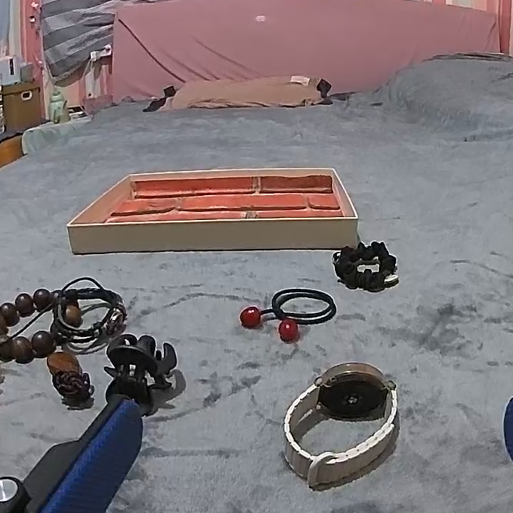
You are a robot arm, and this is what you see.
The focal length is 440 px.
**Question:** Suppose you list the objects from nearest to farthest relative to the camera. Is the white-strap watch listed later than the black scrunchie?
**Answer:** no

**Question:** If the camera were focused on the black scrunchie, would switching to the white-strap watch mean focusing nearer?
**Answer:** yes

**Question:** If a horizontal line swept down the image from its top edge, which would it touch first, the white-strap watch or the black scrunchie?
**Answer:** the black scrunchie

